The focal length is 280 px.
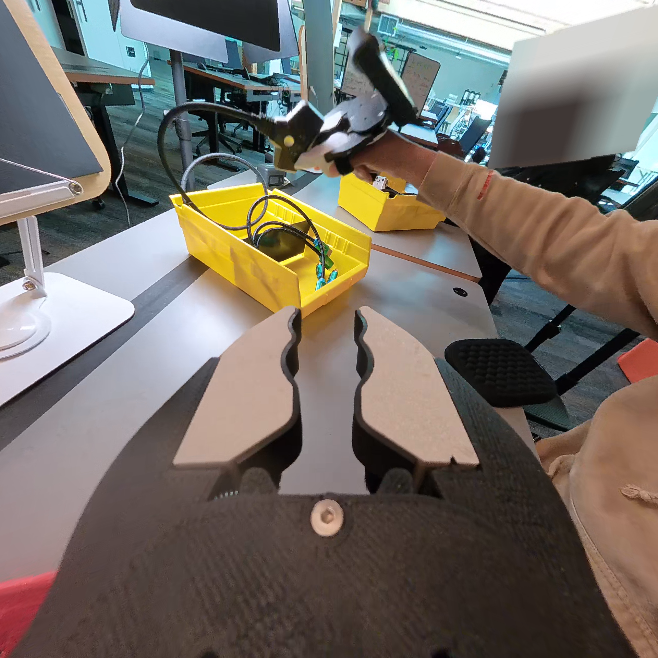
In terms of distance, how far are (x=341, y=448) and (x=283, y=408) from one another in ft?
0.880

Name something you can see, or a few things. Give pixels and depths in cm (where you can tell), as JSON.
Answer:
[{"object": "grey desk", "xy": [178, 355], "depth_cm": 35.9}, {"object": "black cable", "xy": [161, 146]}, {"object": "yellow bin", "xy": [256, 270], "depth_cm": 41.9}, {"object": "switch", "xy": [297, 137], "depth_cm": 40.3}, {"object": "black chair armrest", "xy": [498, 370], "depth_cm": 44.4}]

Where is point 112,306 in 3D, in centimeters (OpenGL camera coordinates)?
(-30.5, 3.2, -38.9)

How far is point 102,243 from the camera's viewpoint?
0.491 m

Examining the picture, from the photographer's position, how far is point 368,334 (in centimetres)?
10.6

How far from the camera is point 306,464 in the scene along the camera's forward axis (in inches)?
11.62

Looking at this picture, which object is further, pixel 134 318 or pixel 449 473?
pixel 134 318

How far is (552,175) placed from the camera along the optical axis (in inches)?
33.07

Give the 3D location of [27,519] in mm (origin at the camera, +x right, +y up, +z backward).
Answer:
(-240, -151, -220)

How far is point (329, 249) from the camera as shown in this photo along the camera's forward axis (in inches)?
20.73

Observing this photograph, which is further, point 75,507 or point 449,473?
point 75,507

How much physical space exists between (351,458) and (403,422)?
26.8 centimetres

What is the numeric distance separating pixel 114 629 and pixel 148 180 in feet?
10.150

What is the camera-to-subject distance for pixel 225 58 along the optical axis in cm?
55.3

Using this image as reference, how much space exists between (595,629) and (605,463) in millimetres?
410

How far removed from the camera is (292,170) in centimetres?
44.2

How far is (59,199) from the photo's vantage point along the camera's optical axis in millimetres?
275

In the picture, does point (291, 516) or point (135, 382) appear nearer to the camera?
point (291, 516)
